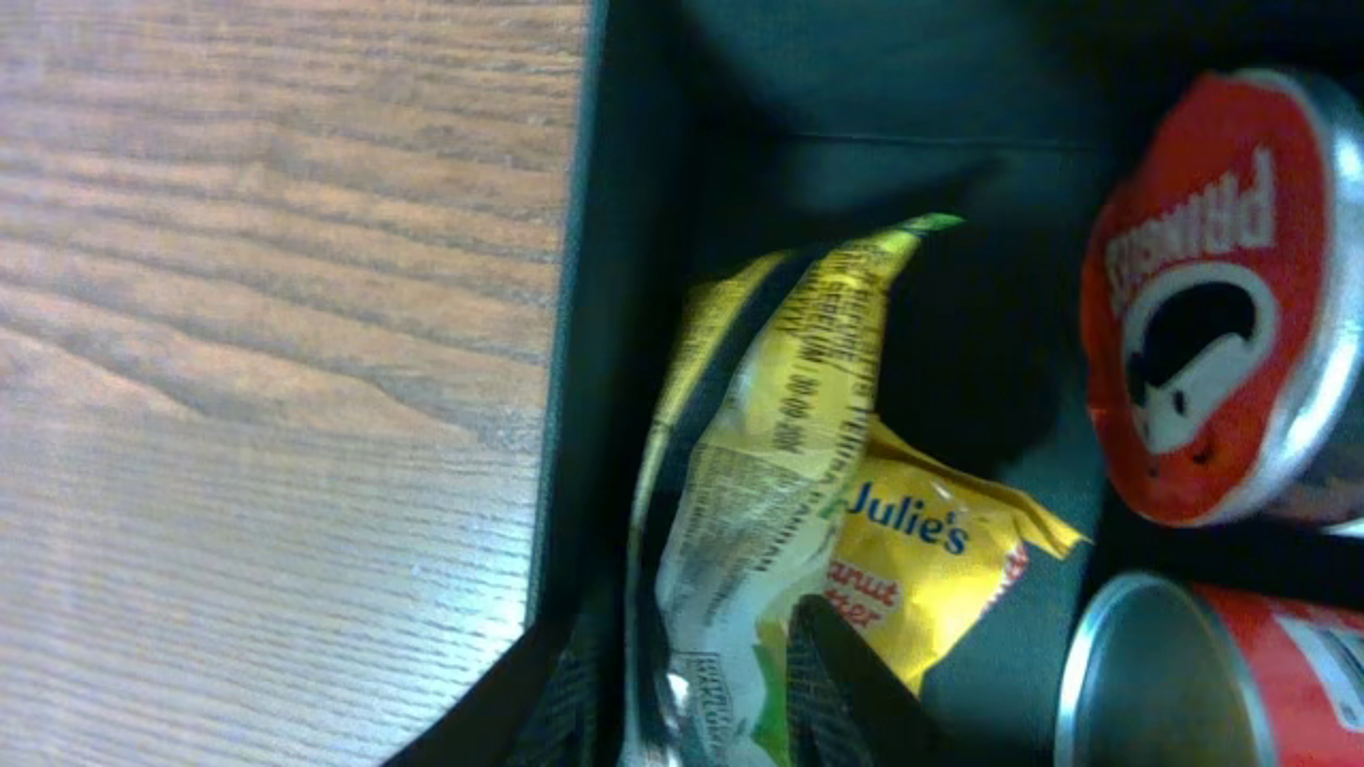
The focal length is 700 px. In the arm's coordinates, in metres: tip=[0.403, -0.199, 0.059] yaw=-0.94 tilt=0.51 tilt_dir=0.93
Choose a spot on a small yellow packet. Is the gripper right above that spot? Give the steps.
Small yellow packet: pixel (940, 525)
Going straight down, the gripper lands at: (729, 538)
Error right in the picture ~ 0.041 m
Error up in the picture ~ 0.010 m
Picture right, in the arm's axes = (cos(yaw), sin(yaw)) = (cos(-0.94), sin(-0.94)) = (0.590, -0.808)
Picture up, in the arm's axes = (-sin(yaw), cos(yaw)) = (0.808, 0.590)
Move = error right * picture right + error up * picture up = 0.041 * (0.590, -0.808) + 0.010 * (0.808, 0.590) = (0.032, -0.027) m
New position = tip + move = (0.403, -0.199) + (0.032, -0.027) = (0.435, -0.226) m
Length of the move = sqrt(0.032**2 + (-0.027)**2) = 0.042 m
Lined up (within 0.02 m)? 0.042 >= 0.02, so no
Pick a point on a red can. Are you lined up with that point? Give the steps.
Red can: pixel (1215, 672)
Going straight down, the gripper lands at: (729, 538)
Error right in the picture ~ 0.075 m
Error up in the picture ~ -0.006 m
Picture right, in the arm's axes = (cos(yaw), sin(yaw)) = (cos(-0.94), sin(-0.94)) = (0.590, -0.808)
Picture up, in the arm's axes = (-sin(yaw), cos(yaw)) = (0.808, 0.590)
Move = error right * picture right + error up * picture up = 0.075 * (0.590, -0.808) + (-0.006) * (0.808, 0.590) = (0.039, -0.064) m
New position = tip + move = (0.403, -0.199) + (0.039, -0.064) = (0.442, -0.263) m
Length of the move = sqrt(0.039**2 + (-0.064)**2) = 0.075 m
Lined up (within 0.02 m)? 0.075 >= 0.02, so no
